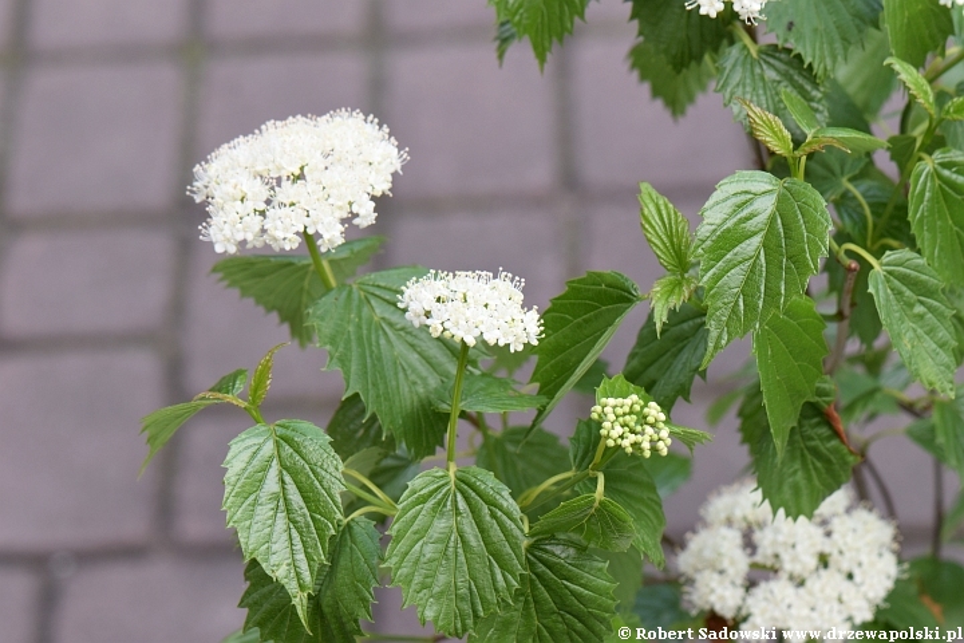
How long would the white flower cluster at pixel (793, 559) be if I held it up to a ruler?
0.088m
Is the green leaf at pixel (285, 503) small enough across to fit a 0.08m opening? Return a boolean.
true
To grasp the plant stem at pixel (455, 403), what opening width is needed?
0.002m
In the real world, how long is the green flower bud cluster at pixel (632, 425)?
0.027m
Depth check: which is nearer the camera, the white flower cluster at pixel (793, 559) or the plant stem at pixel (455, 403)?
the plant stem
